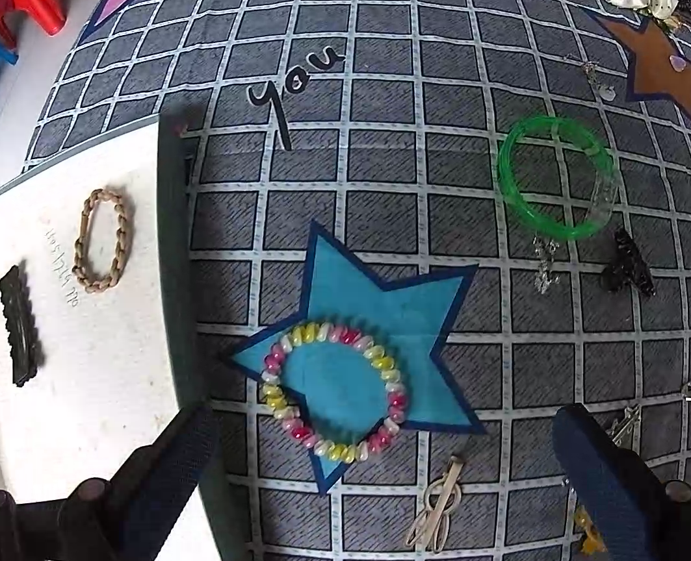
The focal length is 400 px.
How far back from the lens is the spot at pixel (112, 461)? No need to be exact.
19 centimetres
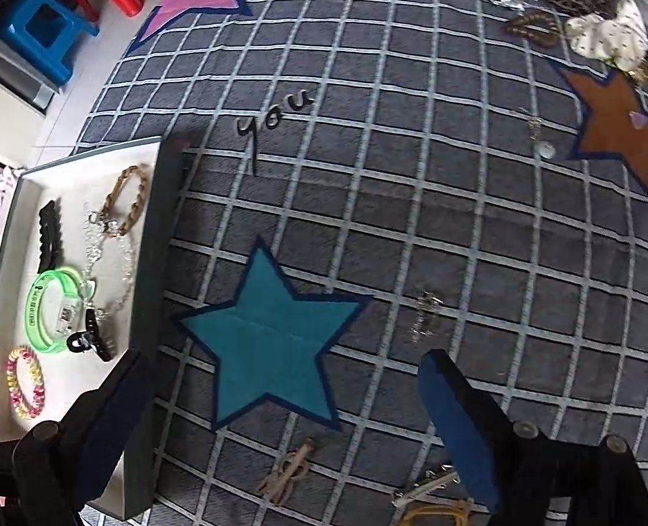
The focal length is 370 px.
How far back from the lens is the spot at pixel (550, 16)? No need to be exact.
24 centimetres
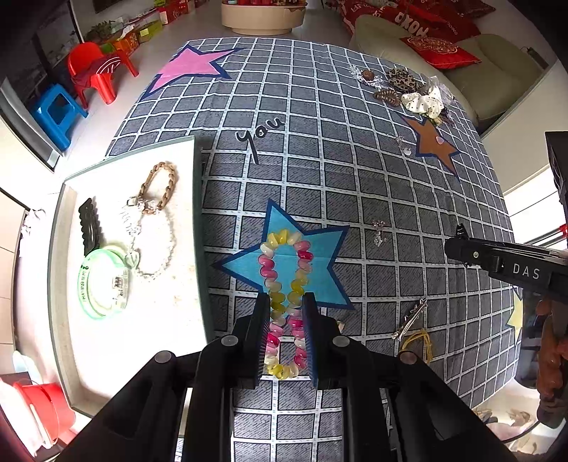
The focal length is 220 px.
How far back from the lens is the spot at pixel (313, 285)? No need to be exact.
21 centimetres
